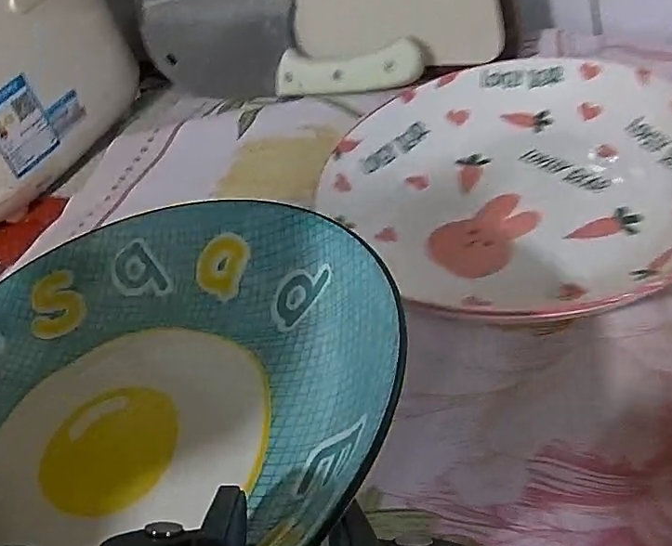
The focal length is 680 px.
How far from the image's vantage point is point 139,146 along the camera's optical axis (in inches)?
20.06

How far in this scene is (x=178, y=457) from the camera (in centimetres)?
18.6

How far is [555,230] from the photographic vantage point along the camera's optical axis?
308mm

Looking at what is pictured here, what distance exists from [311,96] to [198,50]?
0.381 feet

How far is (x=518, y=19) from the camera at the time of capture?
0.423 m

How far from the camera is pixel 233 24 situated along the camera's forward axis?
0.512 metres

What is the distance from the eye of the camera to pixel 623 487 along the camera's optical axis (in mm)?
213

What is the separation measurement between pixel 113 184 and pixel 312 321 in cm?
33.8

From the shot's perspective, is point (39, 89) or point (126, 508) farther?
point (39, 89)

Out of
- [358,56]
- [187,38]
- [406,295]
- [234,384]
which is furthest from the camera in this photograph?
[187,38]

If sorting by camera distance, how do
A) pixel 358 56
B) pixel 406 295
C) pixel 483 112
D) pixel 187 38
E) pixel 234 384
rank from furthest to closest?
pixel 187 38 > pixel 358 56 > pixel 483 112 > pixel 406 295 > pixel 234 384

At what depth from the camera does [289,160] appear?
434mm

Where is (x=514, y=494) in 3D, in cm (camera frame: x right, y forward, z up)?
(6.2, 22.4, -7.5)

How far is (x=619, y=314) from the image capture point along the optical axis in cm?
26.9

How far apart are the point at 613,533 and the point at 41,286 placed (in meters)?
0.220

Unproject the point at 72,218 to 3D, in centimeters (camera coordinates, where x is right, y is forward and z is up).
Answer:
(-19.0, 47.6, 4.2)

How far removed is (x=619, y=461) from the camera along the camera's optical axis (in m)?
0.221

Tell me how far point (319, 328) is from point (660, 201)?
0.196m

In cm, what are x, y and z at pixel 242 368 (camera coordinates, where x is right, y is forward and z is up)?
(-2.8, 20.5, -2.8)

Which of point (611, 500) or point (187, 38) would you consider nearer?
point (611, 500)

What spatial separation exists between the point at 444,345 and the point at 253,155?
222 mm

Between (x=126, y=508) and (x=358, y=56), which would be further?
(x=358, y=56)

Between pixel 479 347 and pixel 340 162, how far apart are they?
130 mm
